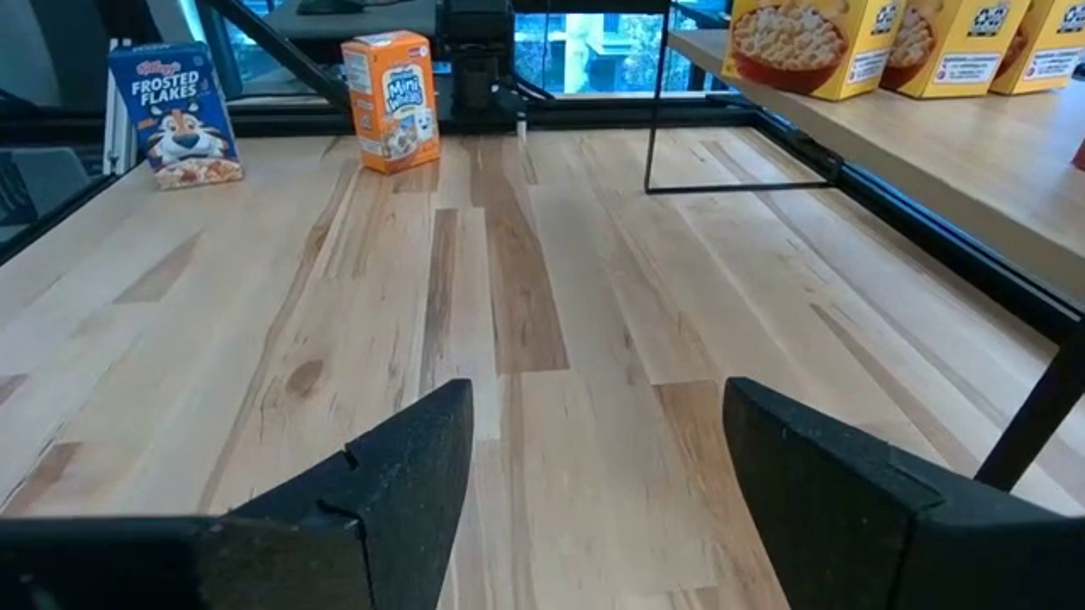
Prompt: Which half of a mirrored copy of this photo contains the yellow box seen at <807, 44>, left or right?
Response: Left

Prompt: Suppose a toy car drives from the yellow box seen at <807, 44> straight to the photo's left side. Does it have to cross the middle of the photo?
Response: Yes

